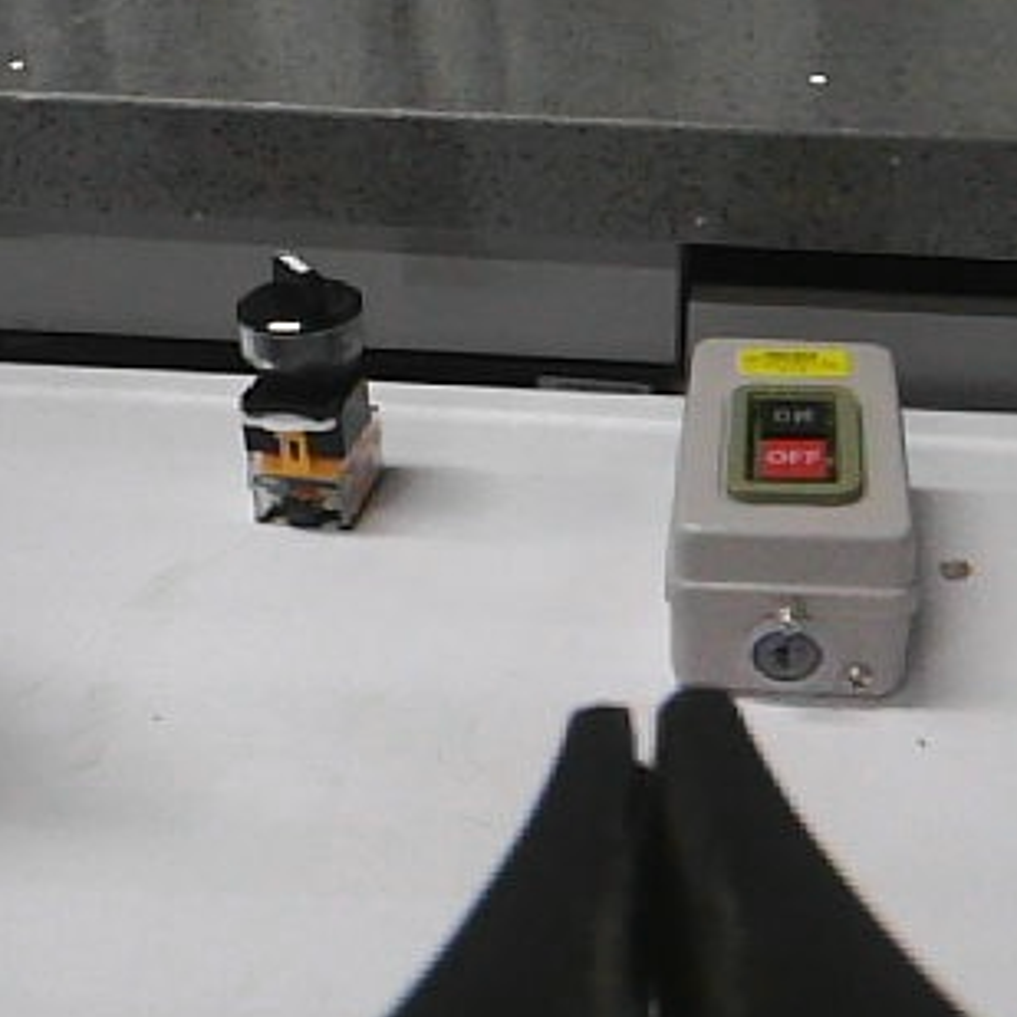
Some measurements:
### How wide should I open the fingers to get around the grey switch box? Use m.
0.056 m

